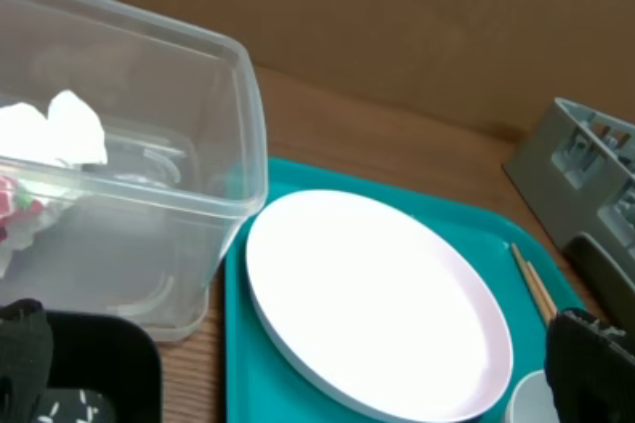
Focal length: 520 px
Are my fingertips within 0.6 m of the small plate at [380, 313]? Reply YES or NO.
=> YES
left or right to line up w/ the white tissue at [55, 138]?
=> From the hand's current position, the white tissue at [55, 138] is to the left.
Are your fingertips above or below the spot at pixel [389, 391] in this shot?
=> The fingertips appear above the spot at pixel [389, 391] in the shot.
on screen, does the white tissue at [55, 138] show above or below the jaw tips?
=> The white tissue at [55, 138] appears above the jaw tips in the photo.
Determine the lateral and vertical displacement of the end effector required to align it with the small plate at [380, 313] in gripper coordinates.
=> The in-plane displacement from the gripper axis to the small plate at [380, 313] amounts to 52 mm right and 176 mm down.
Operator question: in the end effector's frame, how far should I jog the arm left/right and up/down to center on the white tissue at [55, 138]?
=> To center the white tissue at [55, 138] on the tool axis, the gripper moves 149 mm left and 62 mm down.
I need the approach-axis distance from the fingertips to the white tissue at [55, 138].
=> Measured along the approach axis, the fingertips are short of the white tissue at [55, 138] by 214 mm.
